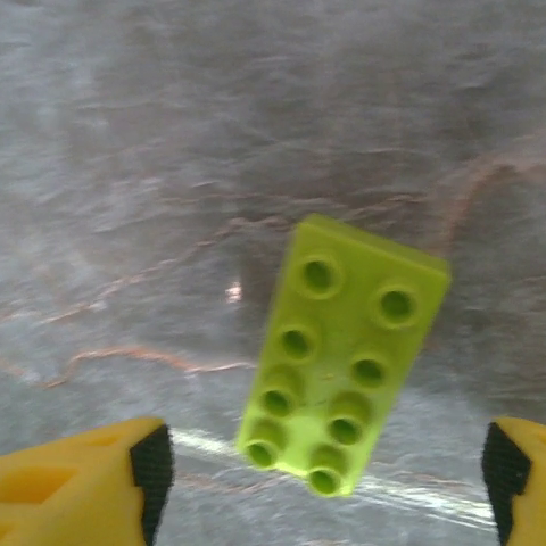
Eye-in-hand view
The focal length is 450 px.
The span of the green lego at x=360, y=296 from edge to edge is 3.1 centimeters.
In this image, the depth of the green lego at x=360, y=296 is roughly 8.9 centimeters.
